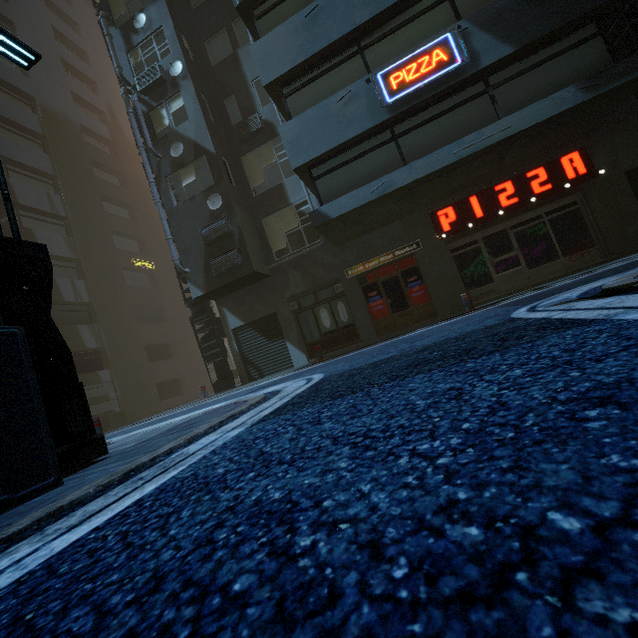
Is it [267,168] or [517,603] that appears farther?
[267,168]

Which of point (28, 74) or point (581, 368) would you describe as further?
point (28, 74)

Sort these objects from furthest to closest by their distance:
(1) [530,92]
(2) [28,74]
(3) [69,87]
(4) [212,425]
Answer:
(3) [69,87] → (2) [28,74] → (1) [530,92] → (4) [212,425]

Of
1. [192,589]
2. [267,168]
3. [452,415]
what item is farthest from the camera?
[267,168]

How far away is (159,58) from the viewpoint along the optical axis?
13.5 metres

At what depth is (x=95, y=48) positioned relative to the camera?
2972cm

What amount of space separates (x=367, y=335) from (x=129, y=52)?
16015 millimetres

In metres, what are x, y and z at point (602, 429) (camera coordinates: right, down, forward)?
(0.73, 0.28, 0.82)

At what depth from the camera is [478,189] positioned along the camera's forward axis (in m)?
11.2

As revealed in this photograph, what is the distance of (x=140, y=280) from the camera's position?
25.7 m

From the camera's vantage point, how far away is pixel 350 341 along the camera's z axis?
13008mm

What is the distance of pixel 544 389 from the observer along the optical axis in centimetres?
123

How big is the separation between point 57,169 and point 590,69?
28255 mm

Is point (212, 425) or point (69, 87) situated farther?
point (69, 87)

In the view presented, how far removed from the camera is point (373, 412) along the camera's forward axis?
1.78m

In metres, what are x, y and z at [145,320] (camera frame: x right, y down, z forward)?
(-13.52, 0.12, 24.80)

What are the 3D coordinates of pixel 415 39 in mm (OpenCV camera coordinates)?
(2806, -8156, 9305)

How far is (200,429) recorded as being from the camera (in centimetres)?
357

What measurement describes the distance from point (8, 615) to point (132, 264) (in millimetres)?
27837

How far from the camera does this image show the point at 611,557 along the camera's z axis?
1.54 ft

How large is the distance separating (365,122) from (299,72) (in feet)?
10.0

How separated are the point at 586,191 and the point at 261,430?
42.8ft

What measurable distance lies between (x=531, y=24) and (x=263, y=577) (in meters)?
12.3
